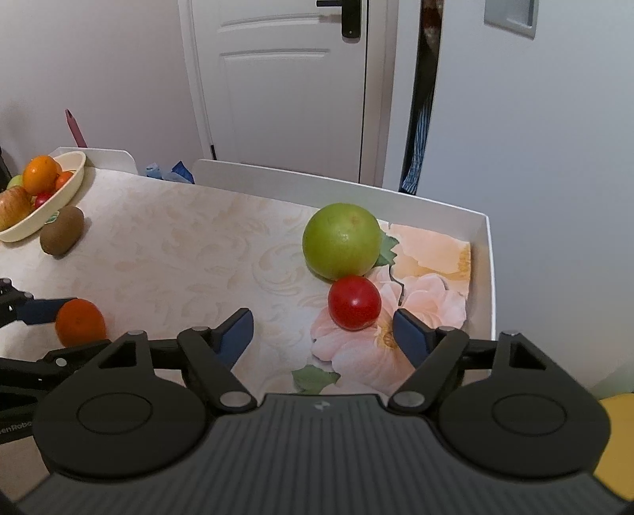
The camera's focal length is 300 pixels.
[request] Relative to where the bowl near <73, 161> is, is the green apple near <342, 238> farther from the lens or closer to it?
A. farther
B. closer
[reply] B
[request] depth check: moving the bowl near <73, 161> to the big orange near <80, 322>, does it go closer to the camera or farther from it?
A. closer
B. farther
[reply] A
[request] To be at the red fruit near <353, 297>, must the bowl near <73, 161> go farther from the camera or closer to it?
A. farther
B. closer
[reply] B
